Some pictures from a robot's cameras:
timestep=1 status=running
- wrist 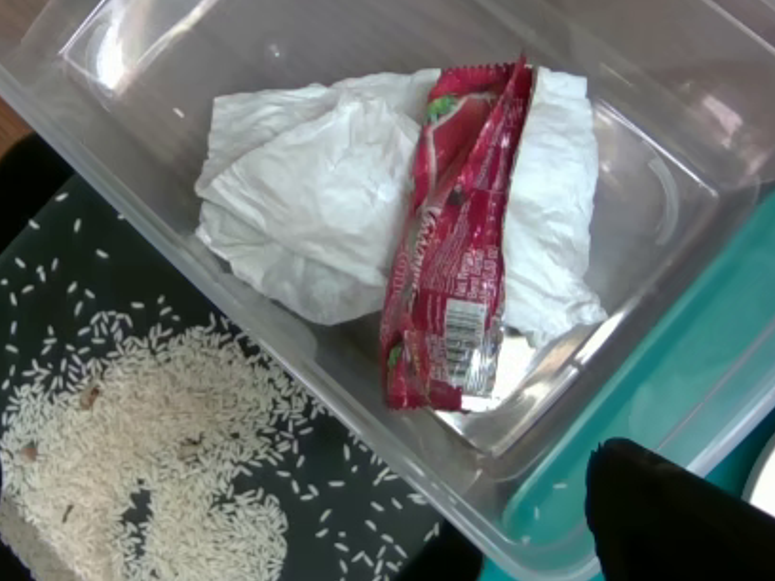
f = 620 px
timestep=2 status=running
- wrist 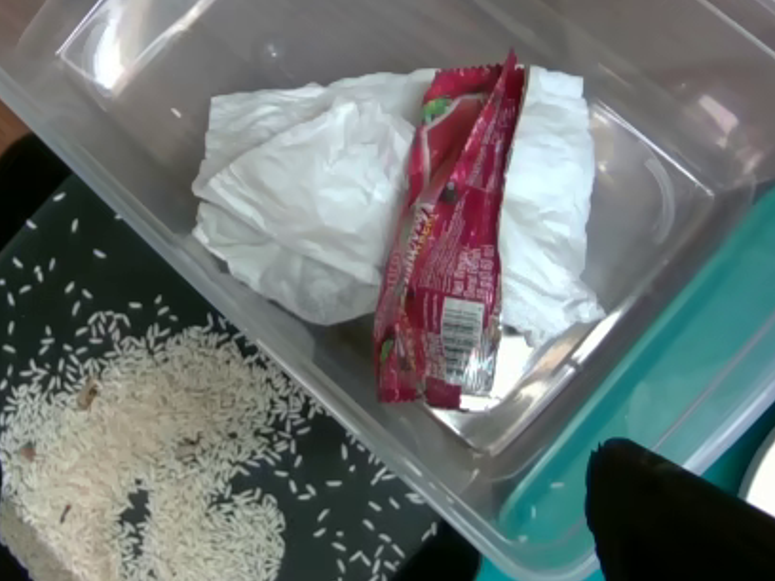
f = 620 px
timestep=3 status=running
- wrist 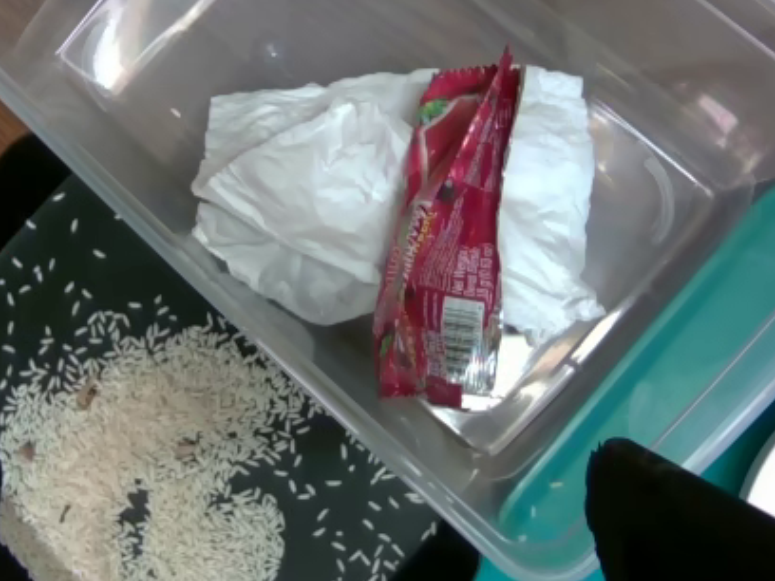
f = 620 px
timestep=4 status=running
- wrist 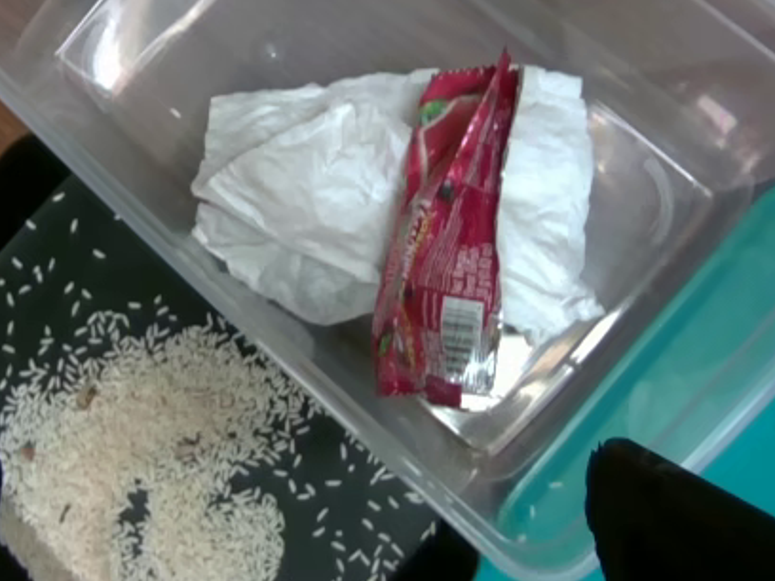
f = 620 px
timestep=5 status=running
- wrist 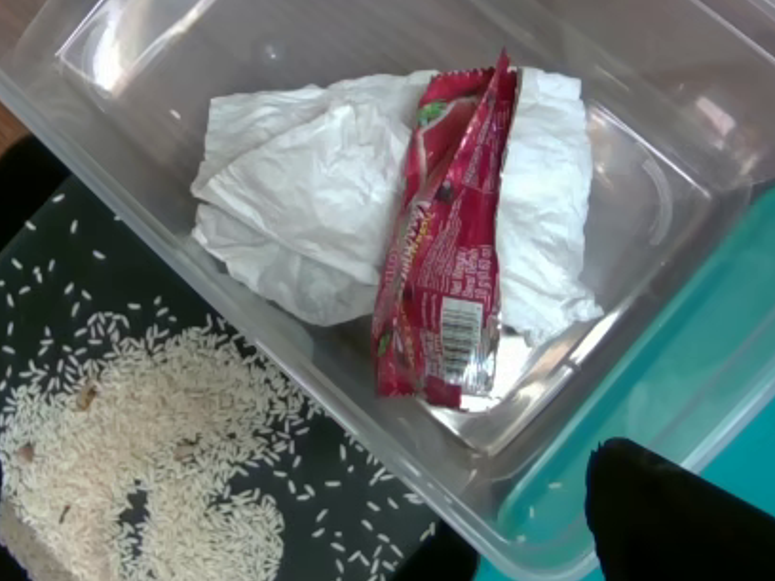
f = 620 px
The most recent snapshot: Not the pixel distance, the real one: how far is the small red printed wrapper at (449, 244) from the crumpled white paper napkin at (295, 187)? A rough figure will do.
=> Close to 6 cm.
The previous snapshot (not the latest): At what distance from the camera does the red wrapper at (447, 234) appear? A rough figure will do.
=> It's 24 cm away.
